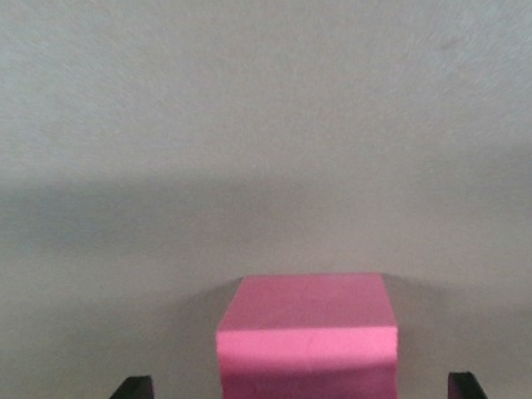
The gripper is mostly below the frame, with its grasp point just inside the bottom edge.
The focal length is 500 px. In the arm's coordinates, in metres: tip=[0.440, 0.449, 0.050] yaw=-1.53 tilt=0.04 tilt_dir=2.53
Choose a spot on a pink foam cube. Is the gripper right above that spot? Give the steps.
Pink foam cube: pixel (309, 378)
Going straight down, the gripper lands at: (303, 379)
Error right in the image ≈ 0.002 m
Error up in the image ≈ 0.000 m
Image right, in the arm's axes = (cos(yaw), sin(yaw)) = (cos(-1.53), sin(-1.53)) = (0.041, -0.999)
Image up, in the arm's axes = (-sin(yaw), cos(yaw)) = (0.999, 0.041)
Move = error right × image right + error up × image up = 0.002 × (0.041, -0.999) + 0.000 × (0.999, 0.041) = (0.000, -0.002) m
Target = tip + move = (0.440, 0.449) + (0.000, -0.002) = (0.440, 0.447) m
Length of the move = √(0.000² + (-0.002)²) = 0.002 m
Lined up (within 0.02 m)? 0.002 < 0.02, so yes
